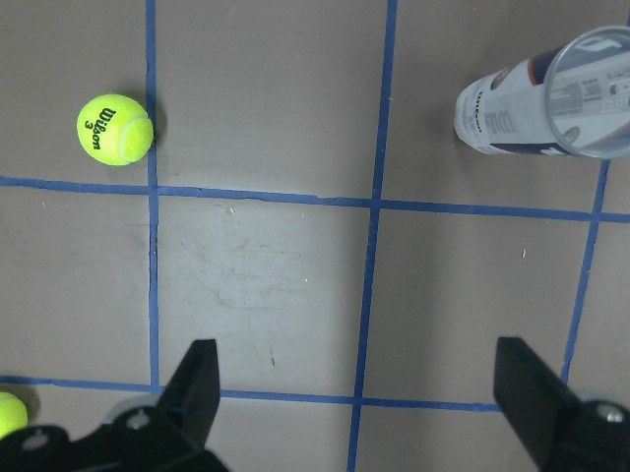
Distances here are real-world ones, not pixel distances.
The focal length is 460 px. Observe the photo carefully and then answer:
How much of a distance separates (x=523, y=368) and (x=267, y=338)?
16.83 inches

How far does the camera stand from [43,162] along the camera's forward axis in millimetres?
482

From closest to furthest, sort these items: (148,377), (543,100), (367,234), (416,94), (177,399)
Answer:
1. (177,399)
2. (543,100)
3. (416,94)
4. (367,234)
5. (148,377)

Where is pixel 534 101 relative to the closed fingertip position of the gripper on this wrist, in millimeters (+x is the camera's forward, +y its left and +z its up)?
(138, -125, 125)

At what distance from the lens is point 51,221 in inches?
19.52

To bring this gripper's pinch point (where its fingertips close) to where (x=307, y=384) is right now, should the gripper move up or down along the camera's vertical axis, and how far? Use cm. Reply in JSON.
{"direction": "down", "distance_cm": 13.8}

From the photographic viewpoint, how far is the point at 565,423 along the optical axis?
0.104 m

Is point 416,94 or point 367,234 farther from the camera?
point 367,234

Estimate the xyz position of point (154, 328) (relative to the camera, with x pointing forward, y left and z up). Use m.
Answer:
(0.523, 0.192, -0.108)

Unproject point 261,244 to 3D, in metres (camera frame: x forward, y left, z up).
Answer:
(0.501, 0.067, -0.011)

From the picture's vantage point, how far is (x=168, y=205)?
492 millimetres

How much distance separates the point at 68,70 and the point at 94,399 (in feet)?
1.215

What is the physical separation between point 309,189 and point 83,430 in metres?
0.400

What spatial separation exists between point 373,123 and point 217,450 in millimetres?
427

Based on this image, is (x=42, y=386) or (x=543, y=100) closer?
(x=543, y=100)

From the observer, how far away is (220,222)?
496mm

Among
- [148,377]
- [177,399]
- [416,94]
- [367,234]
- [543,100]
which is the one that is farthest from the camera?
[148,377]

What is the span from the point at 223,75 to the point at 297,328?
0.930ft

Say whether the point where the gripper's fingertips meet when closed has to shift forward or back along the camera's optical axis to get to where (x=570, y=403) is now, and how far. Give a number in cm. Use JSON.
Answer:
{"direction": "back", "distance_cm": 5.2}

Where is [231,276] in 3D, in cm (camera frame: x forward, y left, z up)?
(50.9, 10.1, -4.7)

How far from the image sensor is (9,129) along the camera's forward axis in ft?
1.556

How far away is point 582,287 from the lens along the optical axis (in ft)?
1.683

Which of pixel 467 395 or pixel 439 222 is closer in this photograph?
pixel 439 222

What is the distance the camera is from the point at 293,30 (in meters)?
0.454

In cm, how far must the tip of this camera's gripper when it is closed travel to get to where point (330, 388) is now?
40.6

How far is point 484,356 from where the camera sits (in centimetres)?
53.0

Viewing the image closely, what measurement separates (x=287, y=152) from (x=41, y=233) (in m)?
0.282
